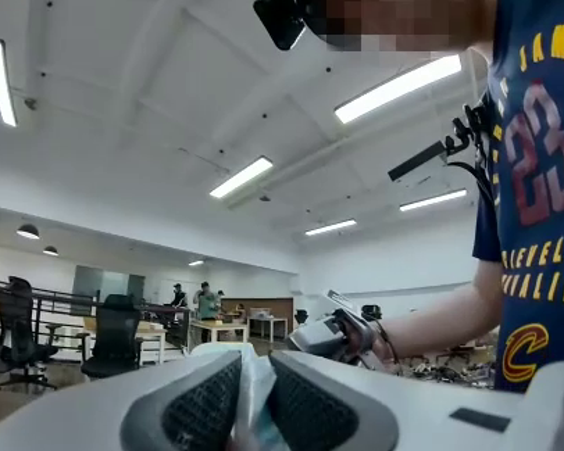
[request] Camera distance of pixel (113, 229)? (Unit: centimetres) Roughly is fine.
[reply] 291 cm
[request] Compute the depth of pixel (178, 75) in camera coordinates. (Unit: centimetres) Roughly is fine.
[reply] 222 cm
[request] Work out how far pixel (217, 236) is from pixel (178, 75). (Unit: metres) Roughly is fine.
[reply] 3.27 m
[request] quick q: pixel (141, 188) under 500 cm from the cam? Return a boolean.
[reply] true
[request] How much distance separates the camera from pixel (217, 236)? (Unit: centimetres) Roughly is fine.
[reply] 464 cm
